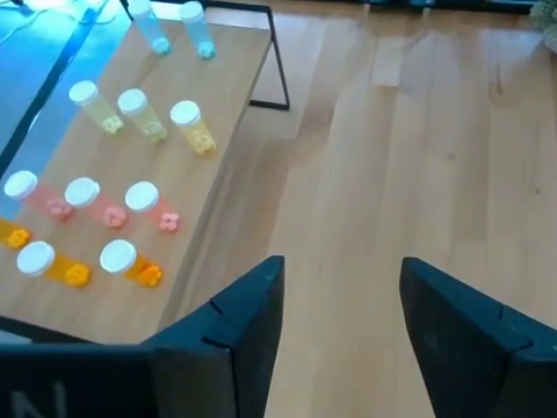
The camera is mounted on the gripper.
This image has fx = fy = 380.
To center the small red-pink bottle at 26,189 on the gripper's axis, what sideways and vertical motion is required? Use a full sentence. The in-plane displacement from the gripper axis to the small red-pink bottle at 26,189 amounts to 26.6 cm left and 3.9 cm down.
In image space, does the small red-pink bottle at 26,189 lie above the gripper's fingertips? Yes.
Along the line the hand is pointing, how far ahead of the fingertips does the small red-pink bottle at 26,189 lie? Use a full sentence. Along where the gripper points, the separation between its tips and the small red-pink bottle at 26,189 is 22.4 cm.
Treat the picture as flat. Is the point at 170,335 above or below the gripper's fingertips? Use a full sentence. The point at 170,335 appears below the gripper's fingertips in the picture.
